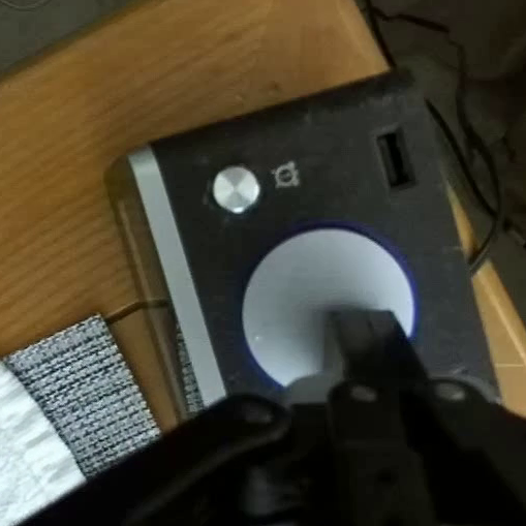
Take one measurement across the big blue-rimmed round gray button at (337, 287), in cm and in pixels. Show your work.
Physical span ≈ 3.8 cm
Endpoints: (244, 333), (396, 260)
Span in the image = √((396 - 244)² + (333 - 260)²) = 169 px
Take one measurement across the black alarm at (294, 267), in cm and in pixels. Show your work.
Physical span ≈ 6.6 cm
Endpoints: (173, 304), (454, 221)
Span in the image = √((454 - 173)² + (304 - 221)²) = 293 px
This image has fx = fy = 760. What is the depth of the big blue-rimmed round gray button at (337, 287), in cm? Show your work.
Depth = focal length · physical span / span in the image = 760 · 3.8 / 169 = 17.1 cm
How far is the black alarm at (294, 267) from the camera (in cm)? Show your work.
Depth = focal length · physical span / span in the image = 760 · 6.6 / 293 = 17.1 cm
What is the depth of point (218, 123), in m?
0.17
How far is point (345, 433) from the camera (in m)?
0.11
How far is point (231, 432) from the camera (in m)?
0.12
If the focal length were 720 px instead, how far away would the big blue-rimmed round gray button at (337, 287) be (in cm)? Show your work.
Depth = focal length · physical span / span in the image = 720 · 3.8 / 169 = 16.2 cm
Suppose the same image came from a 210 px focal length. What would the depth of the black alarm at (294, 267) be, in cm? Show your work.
Depth = focal length · physical span / span in the image = 210 · 6.6 / 293 = 4.7 cm
